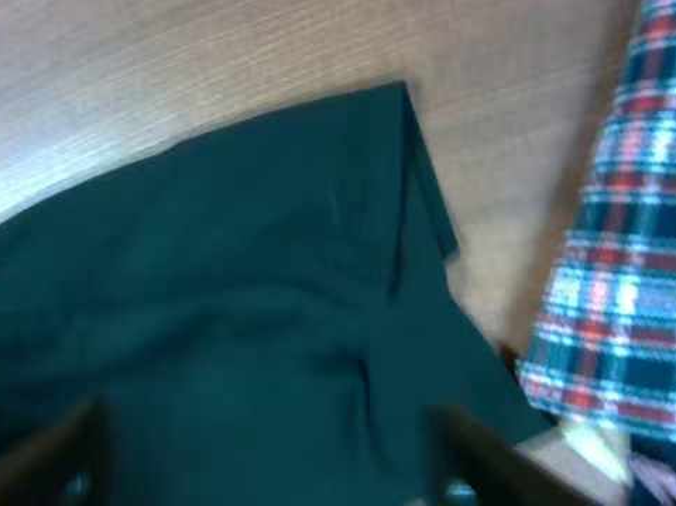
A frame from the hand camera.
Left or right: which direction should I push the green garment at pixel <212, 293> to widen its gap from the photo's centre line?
left

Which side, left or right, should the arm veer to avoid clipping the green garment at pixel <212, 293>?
right

